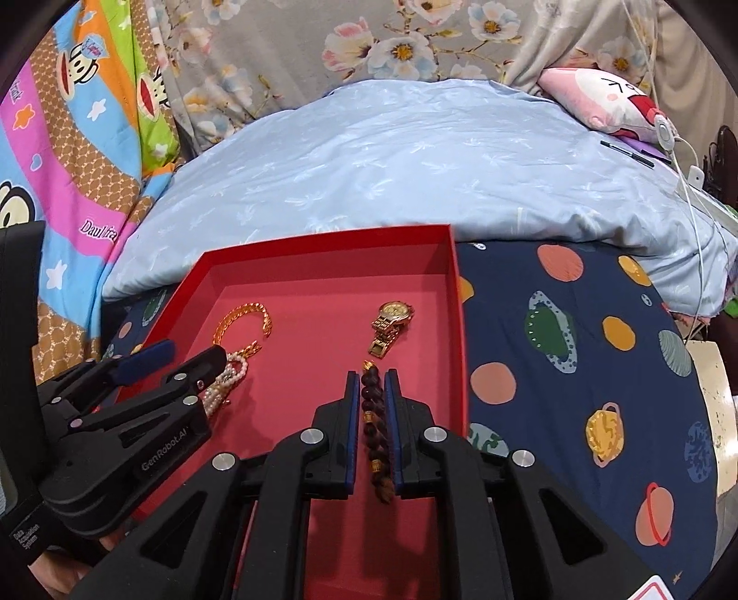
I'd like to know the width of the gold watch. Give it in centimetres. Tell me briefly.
Roughly 2.0 cm.
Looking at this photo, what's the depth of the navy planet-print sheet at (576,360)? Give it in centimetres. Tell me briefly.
About 15.9 cm.
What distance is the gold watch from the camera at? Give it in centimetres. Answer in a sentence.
That's 19.1 cm.
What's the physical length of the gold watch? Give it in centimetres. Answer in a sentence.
It measures roughly 4.1 cm.
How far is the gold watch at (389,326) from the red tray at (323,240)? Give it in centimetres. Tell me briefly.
Approximately 9.2 cm.
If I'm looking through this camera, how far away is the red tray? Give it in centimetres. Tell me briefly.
Roughly 22.7 cm.
